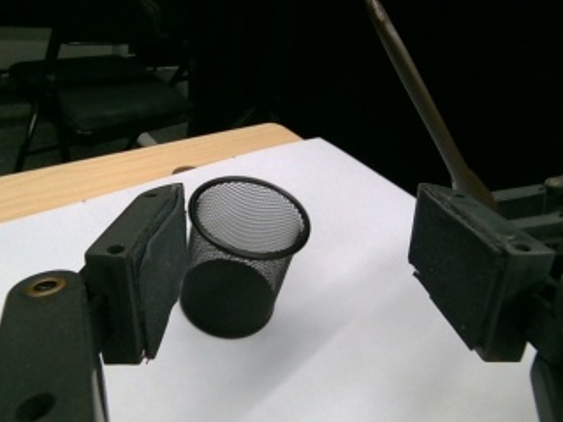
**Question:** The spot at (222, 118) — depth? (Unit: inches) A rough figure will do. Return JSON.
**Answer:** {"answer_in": 60}

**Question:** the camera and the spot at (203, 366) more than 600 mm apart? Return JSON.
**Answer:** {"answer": false}

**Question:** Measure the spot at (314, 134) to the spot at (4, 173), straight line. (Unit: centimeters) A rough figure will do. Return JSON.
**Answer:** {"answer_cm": 113}

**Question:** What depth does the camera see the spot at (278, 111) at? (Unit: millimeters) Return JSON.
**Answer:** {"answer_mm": 1553}

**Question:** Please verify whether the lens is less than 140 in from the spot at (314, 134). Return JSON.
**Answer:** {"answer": true}

